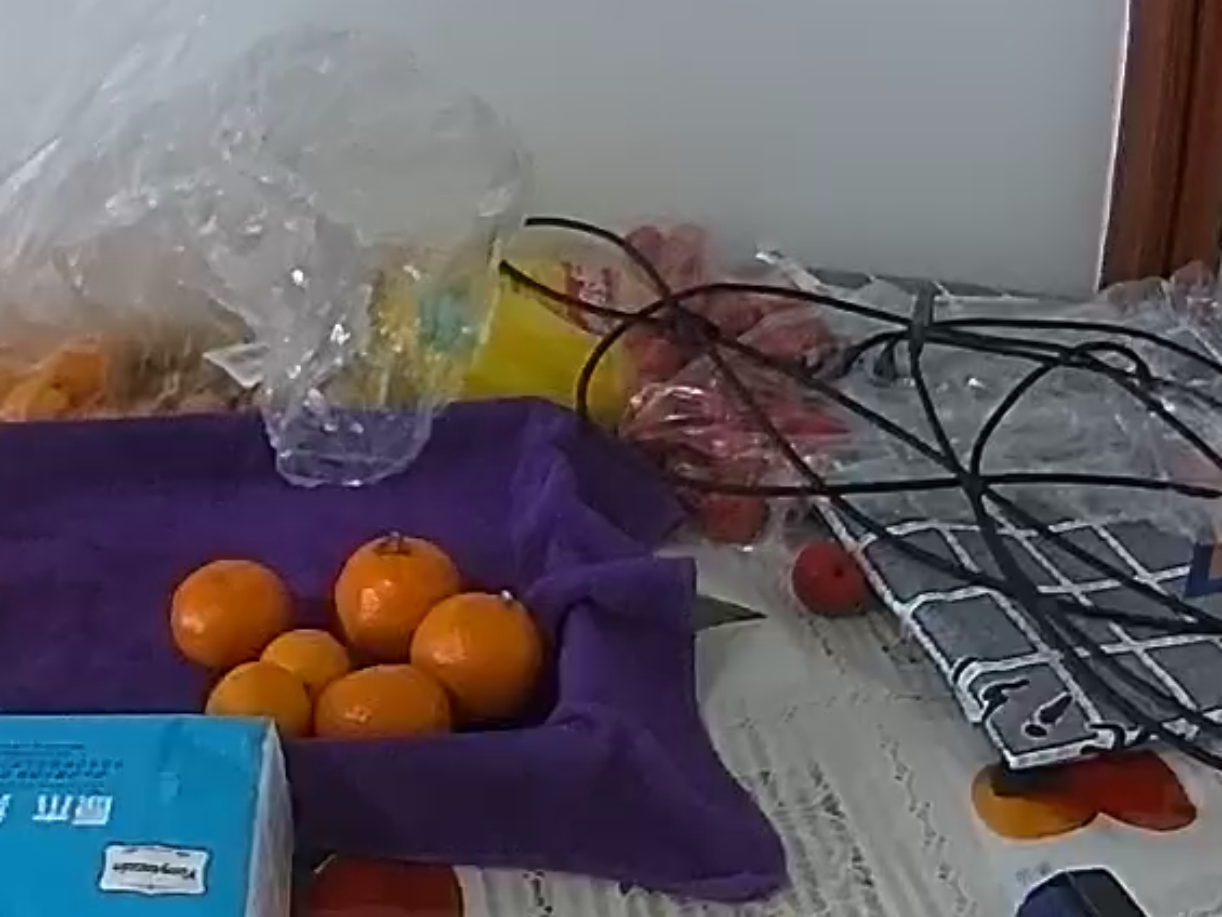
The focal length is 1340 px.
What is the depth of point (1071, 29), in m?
0.656
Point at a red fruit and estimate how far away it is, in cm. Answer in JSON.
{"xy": [831, 585], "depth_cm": 47.9}
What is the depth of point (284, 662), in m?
0.429
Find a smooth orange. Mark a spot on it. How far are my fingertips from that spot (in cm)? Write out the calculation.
Where the fingertips would meet: at (454, 856), depth ~ 12.9 cm
Smooth orange: at (375, 701), depth ~ 40.0 cm
Forward = object depth - fingertip depth = 40.0 - 12.9 = 27.1 cm
Right of the fingertips ~ -2.2 cm
Down from the fingertips ~ 2.8 cm
Straight-line distance = sqrt(forward**2 + right**2 + down**2) = sqrt(27.1**2 + (-2.2)**2 + 2.8**2) = 27.3 cm
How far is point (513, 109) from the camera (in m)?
0.656
